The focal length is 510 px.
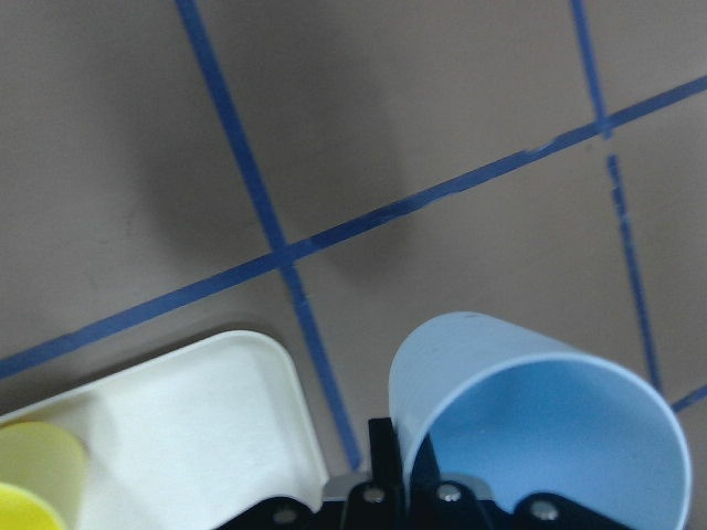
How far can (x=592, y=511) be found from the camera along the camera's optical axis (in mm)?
105

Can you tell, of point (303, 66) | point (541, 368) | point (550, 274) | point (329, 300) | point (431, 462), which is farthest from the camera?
point (550, 274)

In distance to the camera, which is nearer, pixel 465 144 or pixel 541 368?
pixel 541 368

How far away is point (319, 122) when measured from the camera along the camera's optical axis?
300 millimetres

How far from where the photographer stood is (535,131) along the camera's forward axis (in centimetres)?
34.1

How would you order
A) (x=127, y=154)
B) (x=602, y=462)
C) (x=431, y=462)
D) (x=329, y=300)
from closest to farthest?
(x=431, y=462) → (x=602, y=462) → (x=127, y=154) → (x=329, y=300)

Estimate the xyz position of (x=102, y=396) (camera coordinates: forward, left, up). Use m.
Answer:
(0.281, 0.140, -0.071)

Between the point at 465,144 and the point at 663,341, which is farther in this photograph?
the point at 663,341

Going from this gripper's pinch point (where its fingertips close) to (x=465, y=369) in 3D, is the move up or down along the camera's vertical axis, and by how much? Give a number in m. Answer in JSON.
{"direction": "up", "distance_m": 0.029}

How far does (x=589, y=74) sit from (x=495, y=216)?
118 millimetres

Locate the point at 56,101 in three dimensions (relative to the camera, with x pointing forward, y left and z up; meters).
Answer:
(0.260, 0.152, 0.085)

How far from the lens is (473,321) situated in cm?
19.3

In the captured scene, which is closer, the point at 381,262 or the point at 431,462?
the point at 431,462

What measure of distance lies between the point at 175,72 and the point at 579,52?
0.259 metres

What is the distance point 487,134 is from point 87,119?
234 mm

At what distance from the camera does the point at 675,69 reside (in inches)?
14.45

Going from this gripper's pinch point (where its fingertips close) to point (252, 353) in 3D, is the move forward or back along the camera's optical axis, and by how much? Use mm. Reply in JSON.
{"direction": "forward", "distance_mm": 141}

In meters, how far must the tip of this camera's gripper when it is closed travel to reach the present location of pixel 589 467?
0.064

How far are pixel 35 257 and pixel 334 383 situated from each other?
0.594 ft

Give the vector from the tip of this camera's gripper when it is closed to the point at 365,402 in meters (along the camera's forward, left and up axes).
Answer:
(0.171, 0.007, -0.030)

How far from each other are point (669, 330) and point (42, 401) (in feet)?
1.418

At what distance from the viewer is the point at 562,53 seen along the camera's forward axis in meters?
0.339

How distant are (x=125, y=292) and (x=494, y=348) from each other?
0.693 ft

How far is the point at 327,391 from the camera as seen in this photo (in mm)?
323

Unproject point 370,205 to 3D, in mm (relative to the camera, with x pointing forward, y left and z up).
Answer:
(315, -9, 38)

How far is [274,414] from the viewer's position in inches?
12.23

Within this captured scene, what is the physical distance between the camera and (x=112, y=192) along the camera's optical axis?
272 mm
